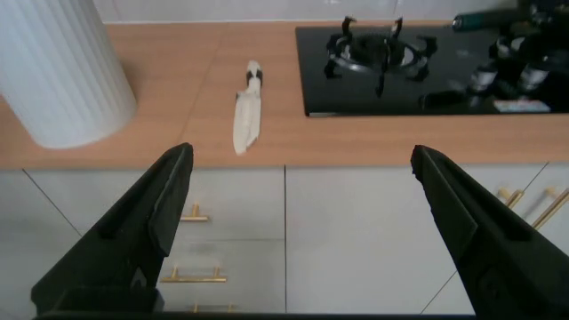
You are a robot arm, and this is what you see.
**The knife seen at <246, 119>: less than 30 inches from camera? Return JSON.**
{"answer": true}

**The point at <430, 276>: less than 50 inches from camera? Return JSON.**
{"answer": true}

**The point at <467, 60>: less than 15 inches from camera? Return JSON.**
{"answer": false}

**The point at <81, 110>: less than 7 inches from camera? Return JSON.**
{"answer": false}

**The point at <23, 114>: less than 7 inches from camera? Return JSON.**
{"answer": false}

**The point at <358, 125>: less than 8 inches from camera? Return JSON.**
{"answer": false}

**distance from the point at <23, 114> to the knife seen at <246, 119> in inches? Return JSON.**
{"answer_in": 11.4}

